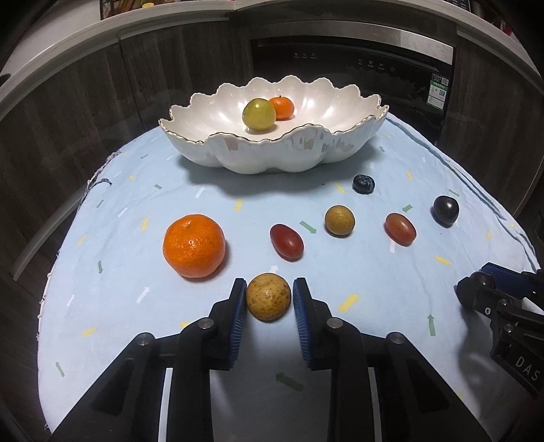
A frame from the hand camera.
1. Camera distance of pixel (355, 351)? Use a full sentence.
Looking through the camera, pixel (355, 351) is about 61 millimeters away.
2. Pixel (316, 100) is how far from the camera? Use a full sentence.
Pixel (316, 100) sits 298 millimeters from the camera.
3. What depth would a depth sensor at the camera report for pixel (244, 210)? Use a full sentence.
Looking through the camera, pixel (244, 210) is about 181 millimeters away.
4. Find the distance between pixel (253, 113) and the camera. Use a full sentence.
Measured from the camera, pixel (253, 113) is 247 millimeters away.
